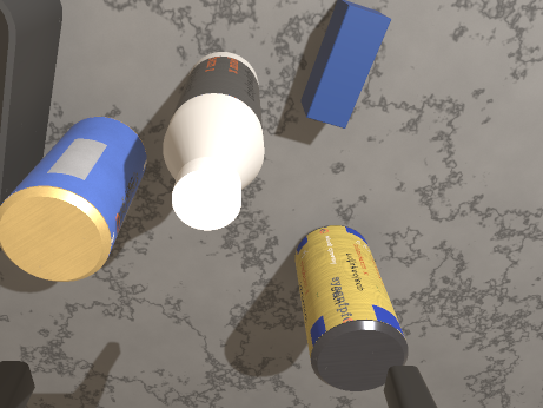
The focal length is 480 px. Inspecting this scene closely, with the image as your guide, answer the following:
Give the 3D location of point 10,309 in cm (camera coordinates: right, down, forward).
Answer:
(-25.0, 10.0, 44.8)

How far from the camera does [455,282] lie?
0.46 m

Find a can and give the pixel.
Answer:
(73, 202)

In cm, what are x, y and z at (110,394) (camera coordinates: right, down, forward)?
(-17.3, 20.3, 51.2)

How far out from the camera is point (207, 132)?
222mm

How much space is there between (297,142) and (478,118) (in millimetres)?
141

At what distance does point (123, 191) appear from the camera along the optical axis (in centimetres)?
30.4

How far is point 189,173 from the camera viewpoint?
0.20 meters

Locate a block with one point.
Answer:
(343, 63)

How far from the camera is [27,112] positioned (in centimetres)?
30.7

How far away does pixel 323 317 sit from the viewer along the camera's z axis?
33.0cm

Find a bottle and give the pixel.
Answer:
(214, 140)

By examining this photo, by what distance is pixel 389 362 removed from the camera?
32.9cm

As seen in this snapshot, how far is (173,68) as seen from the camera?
1.124 ft

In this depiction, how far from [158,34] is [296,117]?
0.389 ft

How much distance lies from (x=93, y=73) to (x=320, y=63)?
166mm
